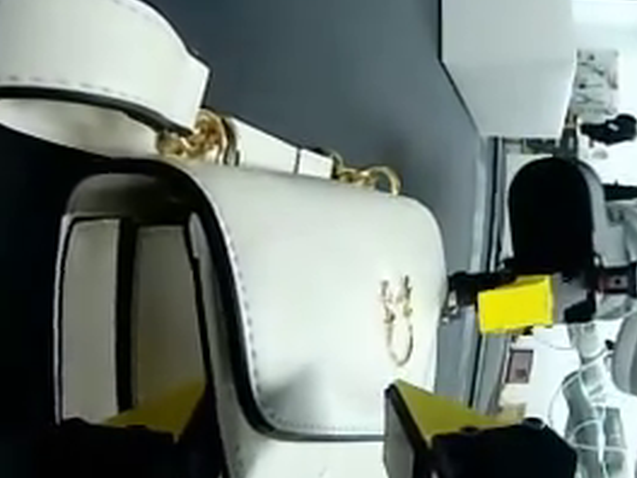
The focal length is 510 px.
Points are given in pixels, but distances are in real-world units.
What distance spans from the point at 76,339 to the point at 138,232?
33 millimetres

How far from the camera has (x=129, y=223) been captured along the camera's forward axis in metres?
0.119

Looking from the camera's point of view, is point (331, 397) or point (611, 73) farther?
point (611, 73)

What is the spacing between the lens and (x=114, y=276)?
0.121 meters

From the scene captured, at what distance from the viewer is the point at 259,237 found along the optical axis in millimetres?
116

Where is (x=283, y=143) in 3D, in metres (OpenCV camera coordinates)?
(-0.015, -0.041, 0.219)

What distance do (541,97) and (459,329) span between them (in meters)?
0.380

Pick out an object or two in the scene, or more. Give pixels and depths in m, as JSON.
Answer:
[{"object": "strap", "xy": [88, 56], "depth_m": 0.078}]

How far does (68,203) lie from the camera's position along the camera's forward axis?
11.9 centimetres

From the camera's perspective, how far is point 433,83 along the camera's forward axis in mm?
492

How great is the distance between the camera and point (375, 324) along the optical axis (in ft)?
0.553

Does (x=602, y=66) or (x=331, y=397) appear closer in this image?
(x=331, y=397)

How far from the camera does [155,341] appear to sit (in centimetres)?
12.0

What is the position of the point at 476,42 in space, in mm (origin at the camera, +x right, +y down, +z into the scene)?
(173, -210, 506)

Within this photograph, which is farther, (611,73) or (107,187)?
(611,73)

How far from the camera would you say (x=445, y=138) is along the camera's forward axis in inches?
21.96

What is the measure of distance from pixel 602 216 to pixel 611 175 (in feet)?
18.327

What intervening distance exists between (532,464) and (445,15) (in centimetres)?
53.5
